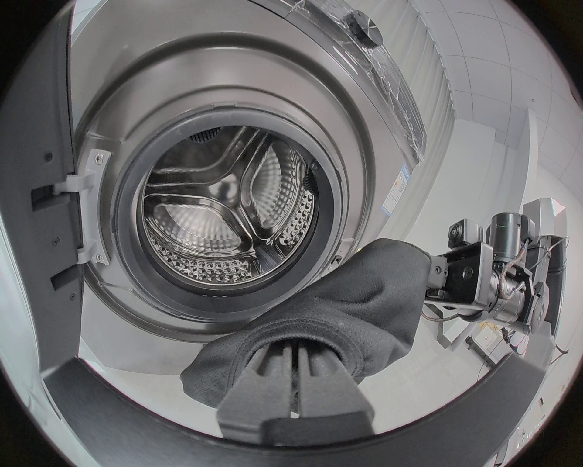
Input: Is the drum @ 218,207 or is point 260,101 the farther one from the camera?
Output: the drum @ 218,207
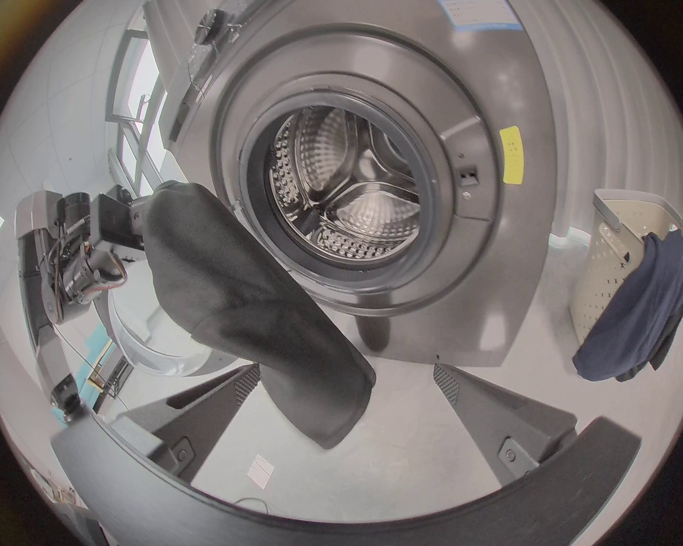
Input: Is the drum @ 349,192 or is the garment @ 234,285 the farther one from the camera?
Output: the drum
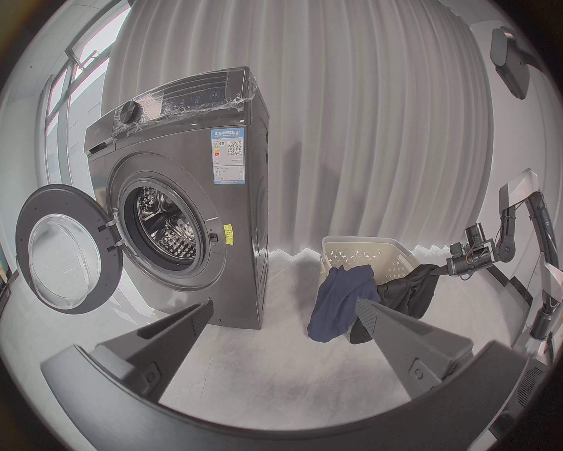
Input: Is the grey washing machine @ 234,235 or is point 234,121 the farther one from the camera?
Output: the grey washing machine @ 234,235
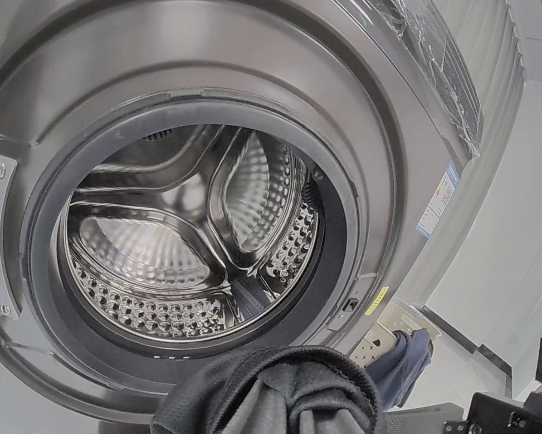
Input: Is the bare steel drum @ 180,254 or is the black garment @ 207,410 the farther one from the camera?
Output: the bare steel drum
